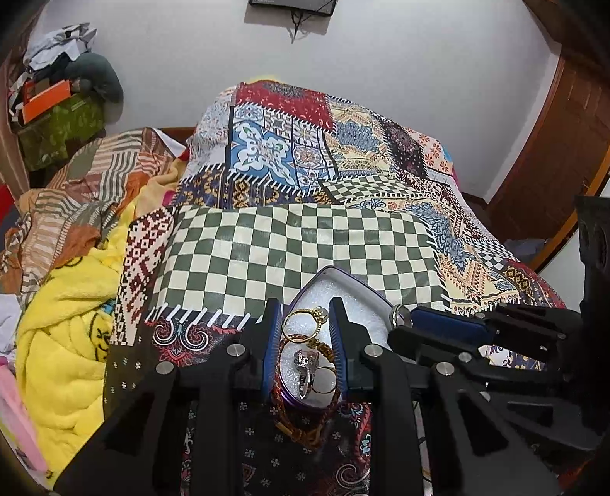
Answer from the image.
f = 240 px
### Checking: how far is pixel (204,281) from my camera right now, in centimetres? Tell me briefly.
The distance between the lens and pixel (204,281) is 15.8 centimetres.

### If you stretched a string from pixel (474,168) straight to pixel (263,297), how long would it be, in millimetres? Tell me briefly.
In the real scene, pixel (474,168) and pixel (263,297) are separated by 2153 millimetres, point to point.

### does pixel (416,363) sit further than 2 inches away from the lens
Yes

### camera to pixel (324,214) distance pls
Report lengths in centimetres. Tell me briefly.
The z-distance from the camera to pixel (324,214) is 22.7 centimetres.

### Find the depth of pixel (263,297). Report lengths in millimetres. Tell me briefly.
From the viewpoint of this photo, pixel (263,297) is 169 millimetres away.

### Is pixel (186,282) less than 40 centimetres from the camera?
Yes

